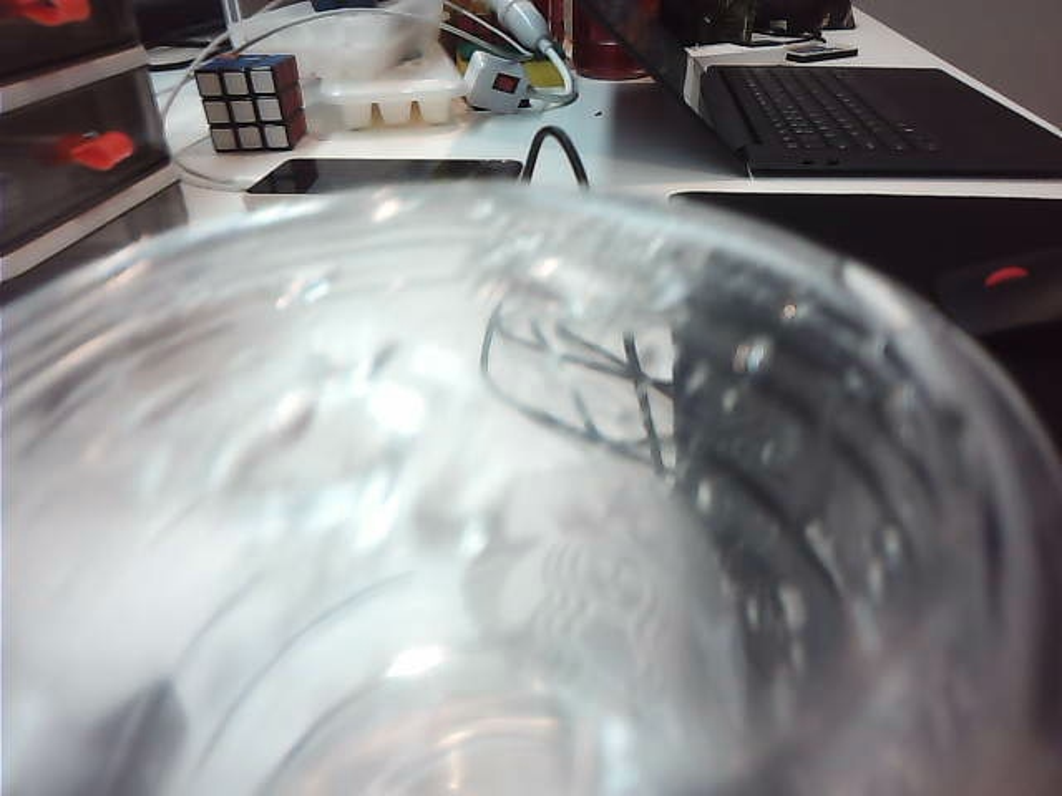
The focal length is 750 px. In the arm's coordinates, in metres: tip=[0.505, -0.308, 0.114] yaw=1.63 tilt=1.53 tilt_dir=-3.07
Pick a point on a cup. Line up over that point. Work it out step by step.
Cup: at (548, 499)
Where the gripper would land: below the picture
Error right in the picture ~ 0.001 m
Error up in the picture ~ 0.140 m
Picture right, in the arm's axes = (cos(yaw), sin(yaw)) = (cos(1.63), sin(1.63)) = (-0.059, 0.998)
Picture up, in the arm's axes = (-sin(yaw), cos(yaw)) = (-0.998, -0.059)
Move = error right * picture right + error up * picture up = 0.001 * (-0.059, 0.998) + 0.140 * (-0.998, -0.059) = (-0.140, -0.007) m
Target = tip + move = (0.505, -0.308) + (-0.140, -0.007) = (0.365, -0.315) m
Length of the move = sqrt((-0.140)**2 + (-0.007)**2) = 0.140 m
Lined up to begin with (within 0.02 m)? 0.140 >= 0.02, so no
